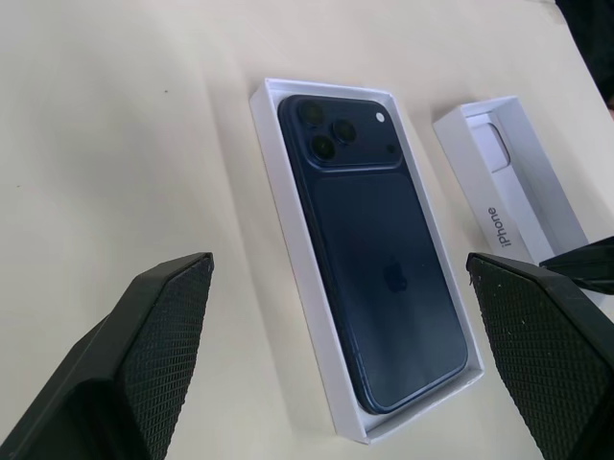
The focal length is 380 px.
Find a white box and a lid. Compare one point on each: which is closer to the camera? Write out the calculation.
White box: pixel (285, 202), depth ~ 17.6 cm
Lid: pixel (518, 182), depth ~ 30.1 cm
Depths: 17.6 < 30.1
Closer: white box
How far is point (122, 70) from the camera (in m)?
0.164
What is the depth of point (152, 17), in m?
0.179
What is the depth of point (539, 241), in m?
0.295
